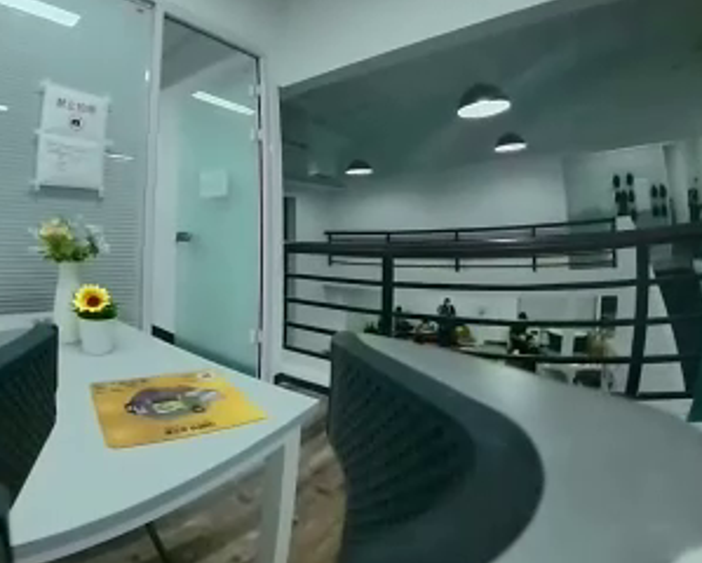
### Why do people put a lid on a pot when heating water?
A lid keeps heat in, so the water boils sooner.

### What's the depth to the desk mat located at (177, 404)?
Approximately 632 mm

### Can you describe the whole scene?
A white table with flowers and a yellow mat on it stands near a frosted glass wall and door, with dark mesh-backed chairs close by. Beyond a black railing, the space opens onto a lower floor where people seem to be gathered around desks. Dark dome-shaped lamps hang from the ceiling.

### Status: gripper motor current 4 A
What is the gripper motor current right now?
The gripper motor current is 4 A.

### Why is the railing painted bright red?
The railing isn't red; it's black.

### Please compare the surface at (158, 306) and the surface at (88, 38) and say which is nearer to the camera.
The surface at (88, 38)

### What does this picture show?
It shows an upper-level office area with white tables, dark chairs and a black railing overlooking a lower floor.

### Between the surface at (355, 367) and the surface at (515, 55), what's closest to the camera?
The surface at (355, 367)

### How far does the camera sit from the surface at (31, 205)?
Approximately 967 mm

